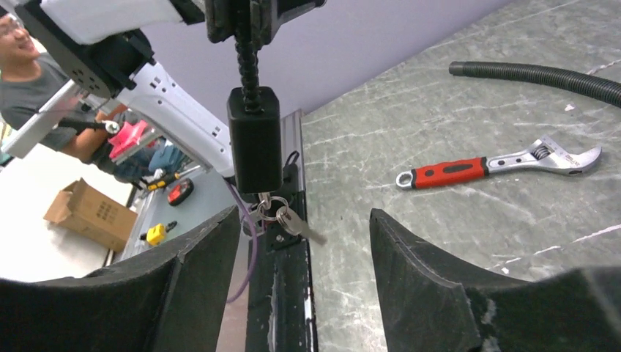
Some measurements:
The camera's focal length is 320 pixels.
Is the black corrugated hose at pixel 534,74 nearer the camera than the surface at 237,81, or is it the reverse?

The black corrugated hose at pixel 534,74.

distance from camera to the silver key at pixel 294,219?

Around 58.7 cm.

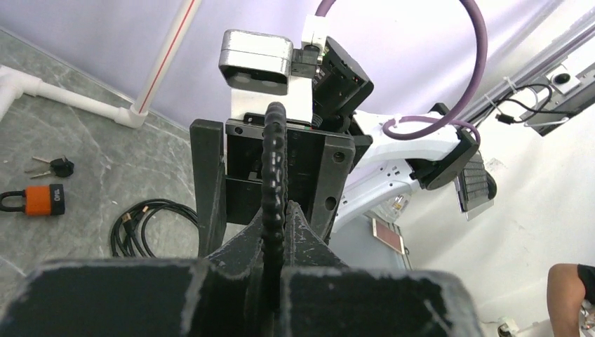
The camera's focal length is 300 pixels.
Is the surface at 546,170 nearer the camera than the orange padlock at pixel 44,199, or is it the reverse?

The orange padlock at pixel 44,199.

distance from camera to the surface at 239,21?

Around 62.3 cm.

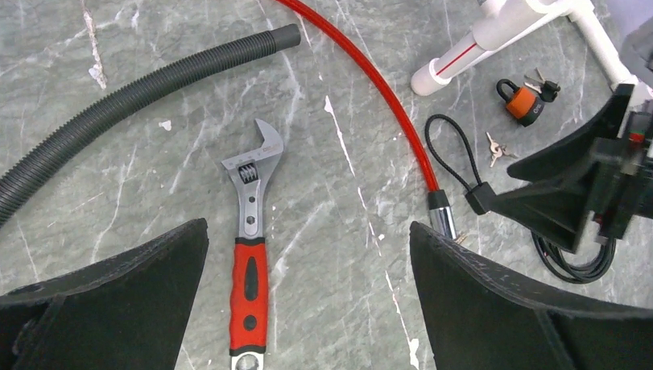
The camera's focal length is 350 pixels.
Is the small orange padlock at pixel 520,100 nearer the camera than the surface at 320,133, or is it the reverse?

The surface at 320,133.

distance from camera to the surface at 330,228?

Around 38.3 cm.

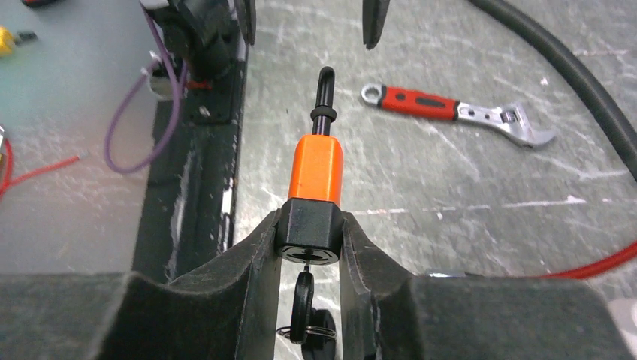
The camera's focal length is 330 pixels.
Is the surface at 313,22 nearer the camera than the surface at 207,256, or is it the reverse?

The surface at 207,256.

distance from camera to the orange padlock at pixel 316,169?

Around 11.5 cm.

